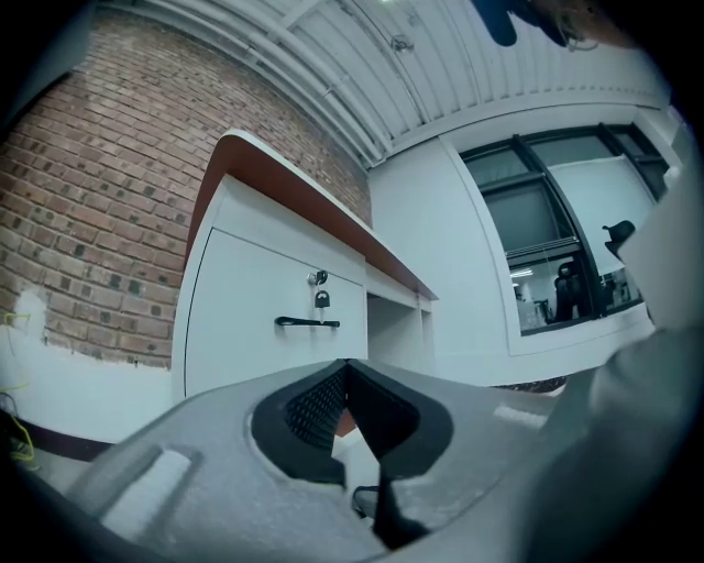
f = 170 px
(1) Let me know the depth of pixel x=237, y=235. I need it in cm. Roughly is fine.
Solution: From the lens, pixel x=237, y=235 is about 17 centimeters away.
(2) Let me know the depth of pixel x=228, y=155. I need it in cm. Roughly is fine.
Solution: From the lens, pixel x=228, y=155 is about 14 centimeters away.
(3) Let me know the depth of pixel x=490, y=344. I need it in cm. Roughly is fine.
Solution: From the lens, pixel x=490, y=344 is about 90 centimeters away.
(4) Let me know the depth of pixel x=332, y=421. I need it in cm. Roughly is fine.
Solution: From the lens, pixel x=332, y=421 is about 8 centimeters away.
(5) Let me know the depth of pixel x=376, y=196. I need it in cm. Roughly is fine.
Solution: From the lens, pixel x=376, y=196 is about 192 centimeters away.
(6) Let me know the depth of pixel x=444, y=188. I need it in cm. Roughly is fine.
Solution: From the lens, pixel x=444, y=188 is about 140 centimeters away.
